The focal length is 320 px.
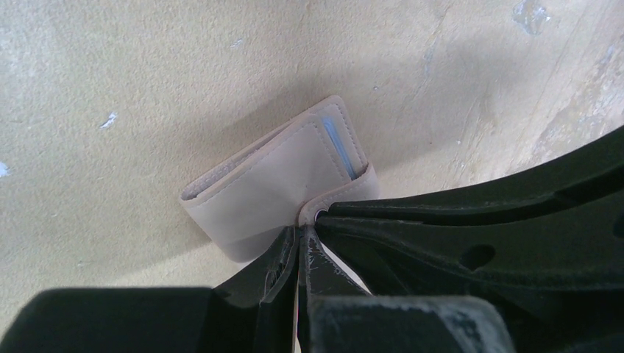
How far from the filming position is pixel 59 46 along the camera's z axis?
0.326 ft

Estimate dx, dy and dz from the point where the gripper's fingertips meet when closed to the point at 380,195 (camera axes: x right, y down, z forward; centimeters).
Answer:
(4.6, -1.5, 4.3)

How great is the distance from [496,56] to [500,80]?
0.66 inches

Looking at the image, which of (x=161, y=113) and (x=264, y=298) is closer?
(x=264, y=298)

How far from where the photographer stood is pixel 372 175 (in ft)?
0.530

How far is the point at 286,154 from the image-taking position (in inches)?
5.29

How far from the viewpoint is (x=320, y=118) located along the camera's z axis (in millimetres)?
142

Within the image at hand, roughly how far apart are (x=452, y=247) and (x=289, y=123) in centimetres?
8.6

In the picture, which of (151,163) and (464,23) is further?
(464,23)

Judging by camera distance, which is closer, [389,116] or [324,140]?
[324,140]

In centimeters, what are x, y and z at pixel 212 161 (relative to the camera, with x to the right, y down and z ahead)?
(-4.5, -0.8, 13.6)

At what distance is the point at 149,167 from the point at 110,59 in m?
0.041

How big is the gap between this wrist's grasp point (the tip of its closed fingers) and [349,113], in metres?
0.063

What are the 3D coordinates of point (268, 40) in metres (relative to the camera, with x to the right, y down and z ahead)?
(-0.019, -0.056, 0.128)

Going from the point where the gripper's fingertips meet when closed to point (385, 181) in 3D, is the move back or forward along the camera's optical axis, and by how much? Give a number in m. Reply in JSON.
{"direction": "forward", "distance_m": 0.040}

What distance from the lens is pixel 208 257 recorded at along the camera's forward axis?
15.3 centimetres

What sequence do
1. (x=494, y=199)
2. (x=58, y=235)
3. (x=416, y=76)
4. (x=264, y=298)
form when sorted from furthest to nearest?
(x=416, y=76) → (x=58, y=235) → (x=494, y=199) → (x=264, y=298)

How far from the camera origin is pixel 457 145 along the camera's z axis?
205 millimetres

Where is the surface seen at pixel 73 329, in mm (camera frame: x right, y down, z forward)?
(-23, 14, 30)

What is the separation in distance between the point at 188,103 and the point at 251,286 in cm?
8.0

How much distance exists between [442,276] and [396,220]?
0.095 feet

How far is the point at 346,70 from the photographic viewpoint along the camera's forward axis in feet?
0.488

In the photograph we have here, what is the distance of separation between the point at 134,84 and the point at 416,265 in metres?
0.115

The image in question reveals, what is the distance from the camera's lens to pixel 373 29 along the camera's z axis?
0.482ft

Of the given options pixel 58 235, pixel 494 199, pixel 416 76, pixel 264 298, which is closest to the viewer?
pixel 264 298

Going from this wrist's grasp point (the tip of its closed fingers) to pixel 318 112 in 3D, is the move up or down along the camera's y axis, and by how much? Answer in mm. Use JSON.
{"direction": "up", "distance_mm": 55}

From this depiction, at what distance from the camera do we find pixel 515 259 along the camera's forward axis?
7.0 centimetres
